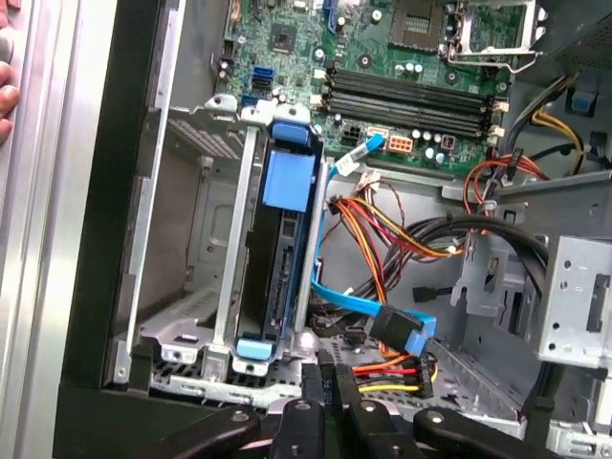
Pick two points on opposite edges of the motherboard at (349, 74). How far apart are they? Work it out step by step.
Real size ≈ 24.9 cm
Edges: (218, 59), (507, 94)
Size in the image = √((507 - 218)² + (94 - 59)²) = 291 px
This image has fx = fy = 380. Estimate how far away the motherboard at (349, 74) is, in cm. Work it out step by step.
Distance = focal length · real size / size in the image = 380 · 24.9 / 291 = 32.5 cm
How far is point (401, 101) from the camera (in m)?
0.320
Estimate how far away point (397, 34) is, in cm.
32.1
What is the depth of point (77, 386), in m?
0.168
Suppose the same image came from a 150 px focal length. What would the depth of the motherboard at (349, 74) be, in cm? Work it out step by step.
Distance = focal length · real size / size in the image = 150 · 24.9 / 291 = 12.8 cm
